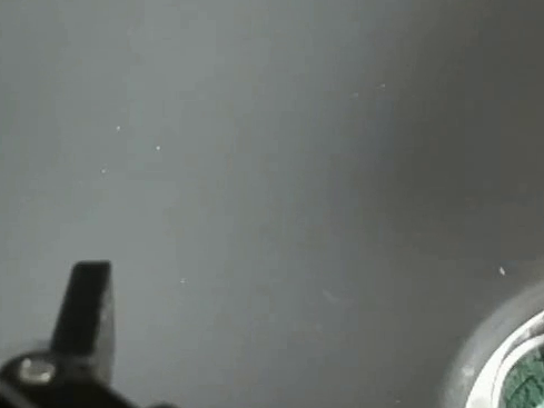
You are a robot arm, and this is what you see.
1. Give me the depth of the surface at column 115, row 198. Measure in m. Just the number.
0.356
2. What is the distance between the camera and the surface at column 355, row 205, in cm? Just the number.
34.0
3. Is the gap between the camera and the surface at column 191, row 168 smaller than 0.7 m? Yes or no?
yes
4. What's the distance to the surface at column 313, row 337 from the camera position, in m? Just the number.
0.356
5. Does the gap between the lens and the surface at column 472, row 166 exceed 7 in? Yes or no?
yes
